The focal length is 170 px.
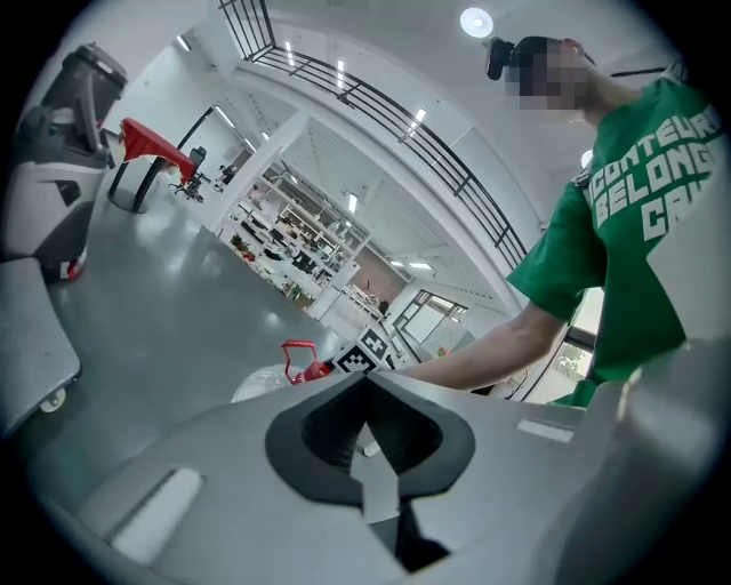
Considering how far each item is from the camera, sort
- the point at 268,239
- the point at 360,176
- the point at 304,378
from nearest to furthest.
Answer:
the point at 304,378 → the point at 268,239 → the point at 360,176

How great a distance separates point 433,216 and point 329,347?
2.389m

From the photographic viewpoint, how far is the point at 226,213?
207.7 cm

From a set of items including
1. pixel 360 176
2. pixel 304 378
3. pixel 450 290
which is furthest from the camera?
pixel 450 290

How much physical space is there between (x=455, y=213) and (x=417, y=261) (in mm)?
2833

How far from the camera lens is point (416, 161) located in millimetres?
2098

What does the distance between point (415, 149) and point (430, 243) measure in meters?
2.202

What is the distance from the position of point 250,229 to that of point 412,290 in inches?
255.62

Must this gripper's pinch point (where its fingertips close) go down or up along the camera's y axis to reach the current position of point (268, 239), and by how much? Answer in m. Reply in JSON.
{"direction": "up", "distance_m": 0.875}

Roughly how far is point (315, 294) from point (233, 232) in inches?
70.14

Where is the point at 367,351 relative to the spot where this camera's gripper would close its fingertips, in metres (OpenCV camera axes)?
(-0.002, 0.048, 0.172)

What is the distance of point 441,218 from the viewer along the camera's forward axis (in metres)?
2.373

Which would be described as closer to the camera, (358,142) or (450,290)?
(358,142)

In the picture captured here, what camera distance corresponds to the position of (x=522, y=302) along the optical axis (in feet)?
9.271

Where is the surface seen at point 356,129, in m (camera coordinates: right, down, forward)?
(-0.096, -2.364, 1.985)

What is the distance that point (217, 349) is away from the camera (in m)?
0.913

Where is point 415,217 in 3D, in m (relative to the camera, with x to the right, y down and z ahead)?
(1.090, -1.556, 3.417)

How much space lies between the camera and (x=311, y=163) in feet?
13.830

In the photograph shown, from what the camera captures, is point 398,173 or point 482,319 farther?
point 482,319

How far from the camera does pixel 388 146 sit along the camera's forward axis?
2011mm

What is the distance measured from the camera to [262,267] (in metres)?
2.806

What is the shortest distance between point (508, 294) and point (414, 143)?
3253mm

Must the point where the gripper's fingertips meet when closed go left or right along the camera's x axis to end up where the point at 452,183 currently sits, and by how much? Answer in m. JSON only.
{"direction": "right", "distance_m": 1.528}

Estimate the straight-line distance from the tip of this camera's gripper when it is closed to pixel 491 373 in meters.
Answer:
0.263

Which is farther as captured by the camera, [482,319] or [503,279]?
[482,319]

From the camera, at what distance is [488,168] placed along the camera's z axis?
2.666 m

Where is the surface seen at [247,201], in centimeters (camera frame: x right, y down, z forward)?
(-179.7, -138.8, 221.1)
